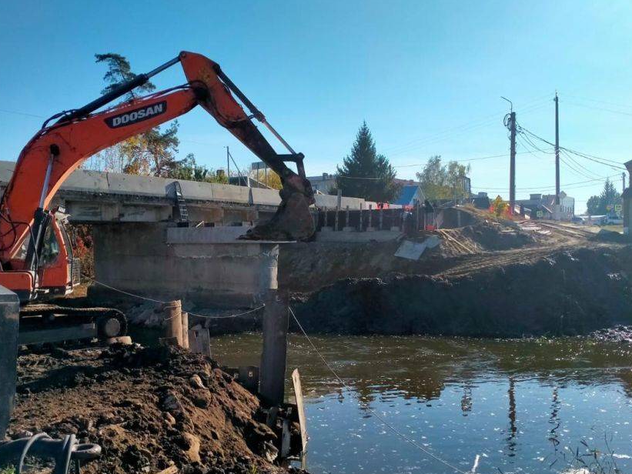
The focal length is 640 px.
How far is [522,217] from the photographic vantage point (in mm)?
46809

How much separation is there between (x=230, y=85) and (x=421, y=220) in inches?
776

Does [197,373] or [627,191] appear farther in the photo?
[627,191]

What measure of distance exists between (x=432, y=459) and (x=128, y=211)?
1957 centimetres

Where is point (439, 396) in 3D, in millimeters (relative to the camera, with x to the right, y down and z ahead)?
(2454, 3162, 12673)

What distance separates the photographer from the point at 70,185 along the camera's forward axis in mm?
22512

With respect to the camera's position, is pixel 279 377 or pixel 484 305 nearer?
pixel 279 377

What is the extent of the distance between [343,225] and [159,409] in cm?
2484

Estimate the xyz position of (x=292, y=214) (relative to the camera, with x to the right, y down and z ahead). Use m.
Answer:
(-0.39, -0.38, 10.61)

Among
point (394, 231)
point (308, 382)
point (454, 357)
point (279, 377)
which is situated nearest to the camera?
point (279, 377)

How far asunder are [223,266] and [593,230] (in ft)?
99.9

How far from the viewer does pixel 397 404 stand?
12091 millimetres

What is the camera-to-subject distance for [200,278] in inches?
1094

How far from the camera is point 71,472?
5.01 meters

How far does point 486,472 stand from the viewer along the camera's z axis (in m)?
8.43

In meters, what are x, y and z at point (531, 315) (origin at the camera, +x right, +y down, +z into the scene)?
(7.44, 2.70, 22.05)

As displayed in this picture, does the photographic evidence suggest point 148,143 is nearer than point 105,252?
No

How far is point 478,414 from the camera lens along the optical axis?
37.0 ft

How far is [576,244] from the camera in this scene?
27.9 m

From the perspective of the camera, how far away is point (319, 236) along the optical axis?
3234 cm

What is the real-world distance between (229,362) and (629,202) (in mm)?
34394

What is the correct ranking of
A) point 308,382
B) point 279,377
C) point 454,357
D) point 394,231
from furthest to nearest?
point 394,231
point 454,357
point 308,382
point 279,377

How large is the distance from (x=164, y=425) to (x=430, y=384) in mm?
7855
